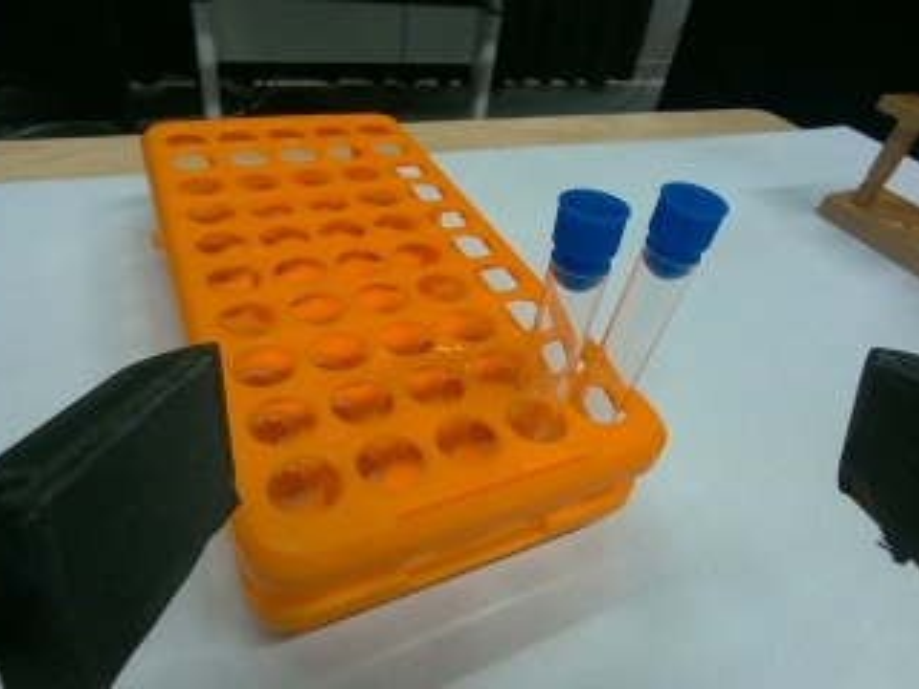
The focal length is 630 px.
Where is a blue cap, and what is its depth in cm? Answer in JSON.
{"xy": [593, 213], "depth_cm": 14.3}
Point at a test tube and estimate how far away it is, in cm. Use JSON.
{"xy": [690, 211], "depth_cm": 14.3}
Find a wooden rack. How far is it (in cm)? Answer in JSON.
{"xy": [894, 222], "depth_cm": 42.0}
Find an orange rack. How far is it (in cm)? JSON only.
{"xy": [357, 288], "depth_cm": 21.8}
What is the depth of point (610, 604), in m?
0.195
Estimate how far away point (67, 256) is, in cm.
28.2
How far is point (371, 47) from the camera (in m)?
1.673
